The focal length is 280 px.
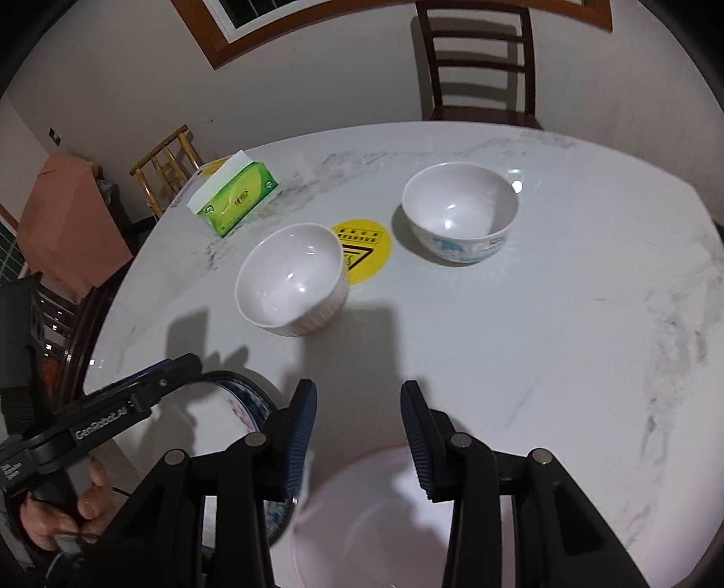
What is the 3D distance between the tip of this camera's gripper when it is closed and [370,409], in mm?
112

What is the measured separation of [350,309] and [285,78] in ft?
3.556

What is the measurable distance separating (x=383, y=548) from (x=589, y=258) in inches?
13.85

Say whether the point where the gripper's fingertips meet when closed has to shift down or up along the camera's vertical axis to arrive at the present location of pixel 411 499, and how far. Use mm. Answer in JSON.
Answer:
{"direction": "down", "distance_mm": 110}

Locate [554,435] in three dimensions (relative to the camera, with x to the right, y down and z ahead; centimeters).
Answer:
(16.3, 10.2, 17.1)

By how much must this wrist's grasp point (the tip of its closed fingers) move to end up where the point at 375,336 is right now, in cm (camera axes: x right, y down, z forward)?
(1.6, -1.4, 13.1)

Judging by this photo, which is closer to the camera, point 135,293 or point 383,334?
point 383,334

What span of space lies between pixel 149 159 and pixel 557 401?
5.634 feet

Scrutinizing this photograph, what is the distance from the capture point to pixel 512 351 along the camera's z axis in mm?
215

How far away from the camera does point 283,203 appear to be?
15.89 inches

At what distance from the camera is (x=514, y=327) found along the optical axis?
0.734 ft

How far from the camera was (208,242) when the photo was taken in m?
0.425

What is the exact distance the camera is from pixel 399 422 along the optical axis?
0.715ft

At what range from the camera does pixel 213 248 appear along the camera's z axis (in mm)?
411

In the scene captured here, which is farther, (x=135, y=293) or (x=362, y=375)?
(x=135, y=293)

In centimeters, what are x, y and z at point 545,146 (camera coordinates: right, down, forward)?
(30.9, -27.3, 31.6)

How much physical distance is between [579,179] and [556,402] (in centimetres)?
32.4

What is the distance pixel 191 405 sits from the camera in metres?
0.265

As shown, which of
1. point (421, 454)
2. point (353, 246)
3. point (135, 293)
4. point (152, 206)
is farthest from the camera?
point (152, 206)

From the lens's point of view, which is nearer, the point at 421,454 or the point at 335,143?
the point at 421,454

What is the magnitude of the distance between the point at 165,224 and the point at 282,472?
713 millimetres

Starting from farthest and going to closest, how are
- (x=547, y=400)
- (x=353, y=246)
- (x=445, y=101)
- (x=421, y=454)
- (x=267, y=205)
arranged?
(x=445, y=101), (x=267, y=205), (x=353, y=246), (x=547, y=400), (x=421, y=454)

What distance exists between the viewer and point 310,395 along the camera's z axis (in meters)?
0.102

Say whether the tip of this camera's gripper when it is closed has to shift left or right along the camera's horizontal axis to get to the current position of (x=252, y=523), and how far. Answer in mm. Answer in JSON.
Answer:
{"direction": "left", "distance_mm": 24}

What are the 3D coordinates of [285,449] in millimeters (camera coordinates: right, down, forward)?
(-21, 39, 72)

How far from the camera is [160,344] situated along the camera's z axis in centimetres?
35.1

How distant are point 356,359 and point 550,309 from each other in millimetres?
193
